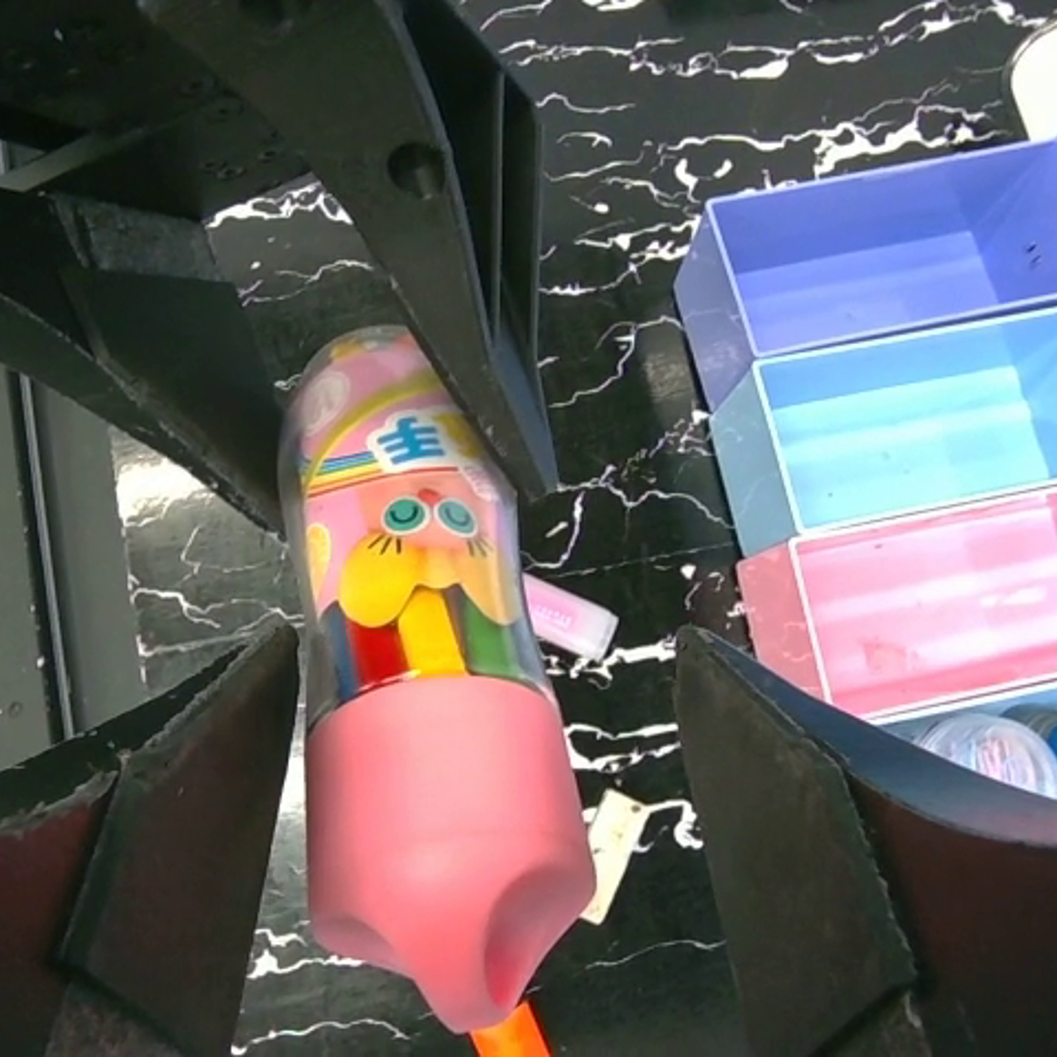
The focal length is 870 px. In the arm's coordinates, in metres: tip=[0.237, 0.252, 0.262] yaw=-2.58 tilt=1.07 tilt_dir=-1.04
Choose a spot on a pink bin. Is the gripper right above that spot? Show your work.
Pink bin: pixel (919, 611)
Spot straight below the gripper: (480, 650)
Gap right in the picture ~ 0.218 m
Gap up in the picture ~ 0.037 m
Picture right, in the arm's axes = (cos(yaw), sin(yaw)) = (cos(-2.58), sin(-2.58)) = (-0.846, -0.533)
Picture up, in the arm's axes = (-sin(yaw), cos(yaw)) = (0.533, -0.846)
Move = gap right * picture right + gap up * picture up = 0.218 * (-0.846, -0.533) + 0.037 * (0.533, -0.846) = (-0.165, -0.147) m
Goal = tip + move = (0.237, 0.252) + (-0.165, -0.147) = (0.072, 0.105) m
Length of the move = sqrt((-0.165)**2 + (-0.147)**2) = 0.221 m
Lined up (within 0.02 m)? 0.221 >= 0.02, so no
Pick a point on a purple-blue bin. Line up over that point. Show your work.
Purple-blue bin: pixel (998, 230)
Spot straight below the gripper: (480, 650)
Gap right in the picture ~ 0.265 m
Gap up in the picture ~ 0.222 m
Picture right, in the arm's axes = (cos(yaw), sin(yaw)) = (cos(-2.58), sin(-2.58)) = (-0.846, -0.533)
Picture up, in the arm's axes = (-sin(yaw), cos(yaw)) = (0.533, -0.846)
Move = gap right * picture right + gap up * picture up = 0.265 * (-0.846, -0.533) + 0.222 * (0.533, -0.846) = (-0.106, -0.329) m
Goal = tip + move = (0.237, 0.252) + (-0.106, -0.329) = (0.131, -0.077) m
Length of the move = sqrt((-0.106)**2 + (-0.329)**2) = 0.346 m
Lined up before the move (within 0.02 m)? 0.346 >= 0.02, so no
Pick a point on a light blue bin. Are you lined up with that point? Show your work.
Light blue bin: pixel (886, 428)
Spot straight below the gripper: (480, 650)
Gap right in the picture ~ 0.209 m
Gap up in the picture ~ 0.126 m
Picture right, in the arm's axes = (cos(yaw), sin(yaw)) = (cos(-2.58), sin(-2.58)) = (-0.846, -0.533)
Picture up, in the arm's axes = (-sin(yaw), cos(yaw)) = (0.533, -0.846)
Move = gap right * picture right + gap up * picture up = 0.209 * (-0.846, -0.533) + 0.126 * (0.533, -0.846) = (-0.110, -0.218) m
Goal = tip + move = (0.237, 0.252) + (-0.110, -0.218) = (0.127, 0.034) m
Length of the move = sqrt((-0.110)**2 + (-0.218)**2) = 0.244 m
Lined up (within 0.02 m)? 0.244 >= 0.02, so no
